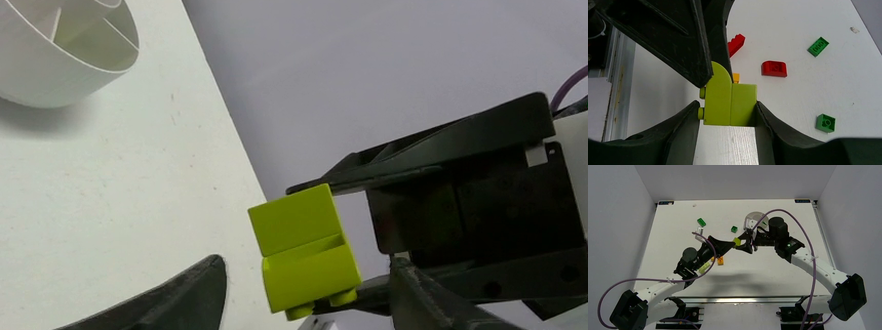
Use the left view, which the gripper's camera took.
The lime lego at pixel (303, 251) is how far from the camera? Round it.
Around 6 inches
